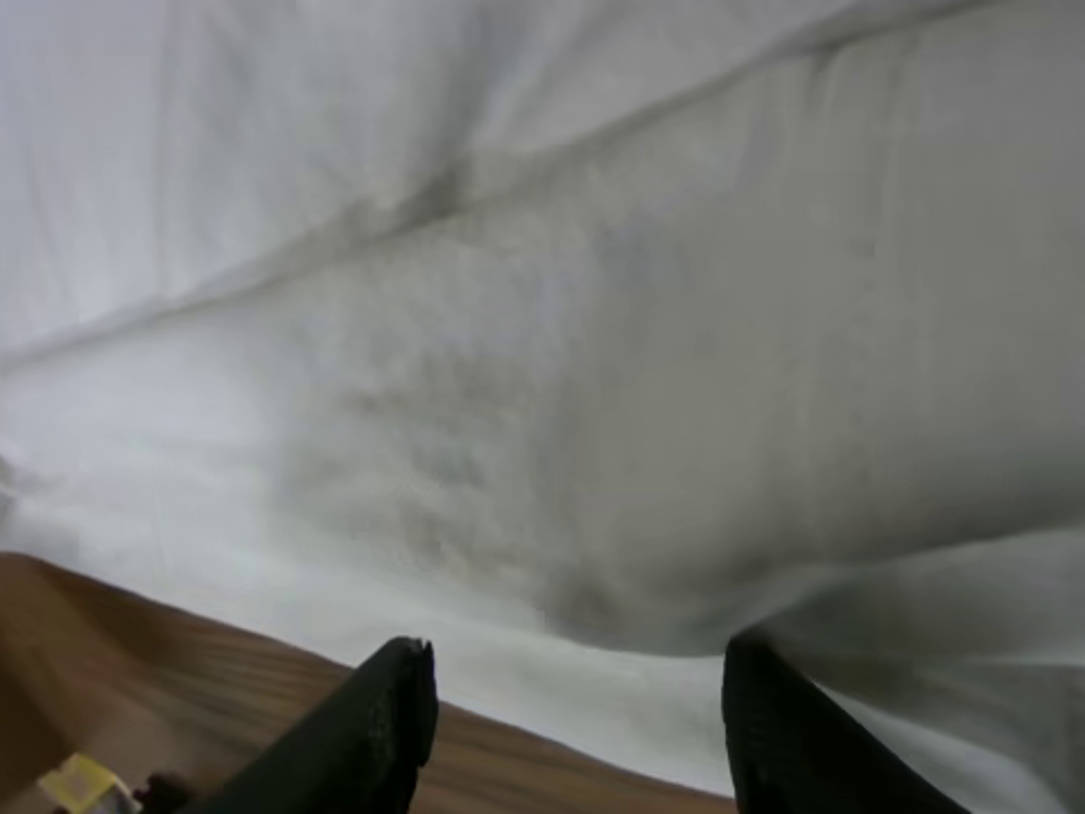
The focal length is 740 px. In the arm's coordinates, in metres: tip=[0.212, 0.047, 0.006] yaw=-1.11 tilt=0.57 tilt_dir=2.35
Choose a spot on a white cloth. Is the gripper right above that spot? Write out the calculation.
White cloth: at (783, 376)
Where the gripper would land: (637, 590)
Offset right in the picture ≈ 0.015 m
Offset up in the picture ≈ 0.041 m
Picture right, in the arm's axes = (cos(yaw), sin(yaw)) = (cos(-1.11), sin(-1.11)) = (0.445, -0.896)
Picture up, in the arm's axes = (-sin(yaw), cos(yaw)) = (0.896, 0.445)
Move = offset right × picture right + offset up × picture up = 0.015 × (0.445, -0.896) + 0.041 × (0.896, 0.445) = (0.043, 0.005) m
New position = tip + move = (0.212, 0.047) + (0.043, 0.005) = (0.255, 0.052) m
Distance to move = √(0.043² + 0.005²) = 0.043 m
Lined up (within 0.02 m)? 0.043 ≥ 0.02, so no
